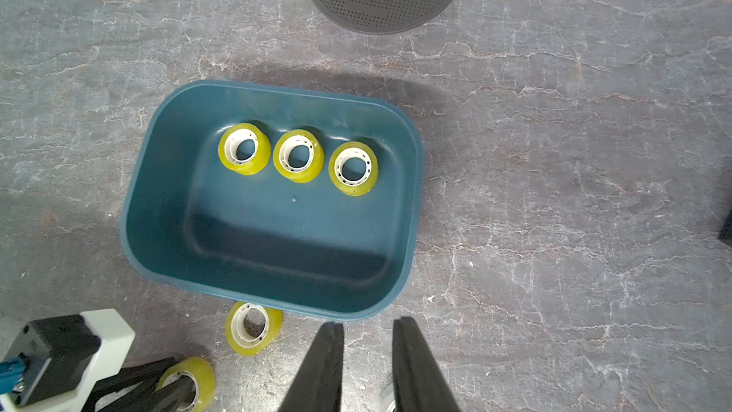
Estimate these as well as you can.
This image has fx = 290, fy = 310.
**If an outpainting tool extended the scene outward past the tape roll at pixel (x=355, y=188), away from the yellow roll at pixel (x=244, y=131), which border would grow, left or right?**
right

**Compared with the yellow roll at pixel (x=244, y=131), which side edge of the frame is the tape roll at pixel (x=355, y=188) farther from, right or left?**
left

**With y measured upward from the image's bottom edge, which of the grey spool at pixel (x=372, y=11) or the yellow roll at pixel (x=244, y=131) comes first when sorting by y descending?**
the grey spool

